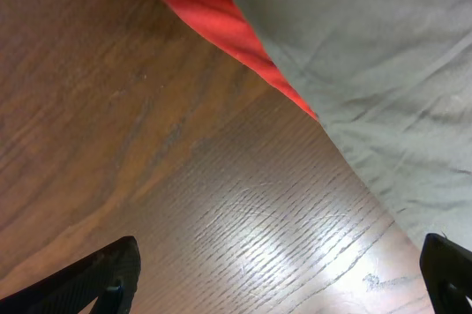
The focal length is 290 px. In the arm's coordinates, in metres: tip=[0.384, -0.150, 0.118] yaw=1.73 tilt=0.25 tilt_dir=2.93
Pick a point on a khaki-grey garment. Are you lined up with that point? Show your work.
Khaki-grey garment: pixel (424, 74)
Going straight down, the gripper lands at: (263, 167)
Gap right in the picture ≈ 0.108 m
Gap up in the picture ≈ 0.069 m
Picture right, in the arm's axes = (cos(yaw), sin(yaw)) = (cos(1.73), sin(1.73)) = (-0.159, 0.987)
Picture up, in the arm's axes = (-sin(yaw), cos(yaw)) = (-0.987, -0.159)
Move = gap right × picture right + gap up × picture up = 0.108 × (-0.159, 0.987) + 0.069 × (-0.987, -0.159) = (-0.085, 0.096) m
Goal = tip + move = (0.384, -0.150) + (-0.085, 0.096) = (0.299, -0.054) m
Distance to move = √((-0.085)² + 0.096²) = 0.128 m
Lined up (within 0.02 m)? 0.128 ≥ 0.02, so no
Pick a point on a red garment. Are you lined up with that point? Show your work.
Red garment: pixel (211, 13)
Going straight down, the gripper lands at: (263, 167)
Gap right in the picture ≈ -0.034 m
Gap up in the picture ≈ 0.105 m
Picture right, in the arm's axes = (cos(yaw), sin(yaw)) = (cos(1.73), sin(1.73)) = (-0.159, 0.987)
Picture up, in the arm's axes = (-sin(yaw), cos(yaw)) = (-0.987, -0.159)
Move = gap right × picture right + gap up × picture up = -0.034 × (-0.159, 0.987) + 0.105 × (-0.987, -0.159) = (-0.098, -0.050) m
Goal = tip + move = (0.384, -0.150) + (-0.098, -0.050) = (0.286, -0.200) m
Distance to move = √((-0.098)² + (-0.050)²) = 0.110 m
Lined up (within 0.02 m)? 0.110 ≥ 0.02, so no
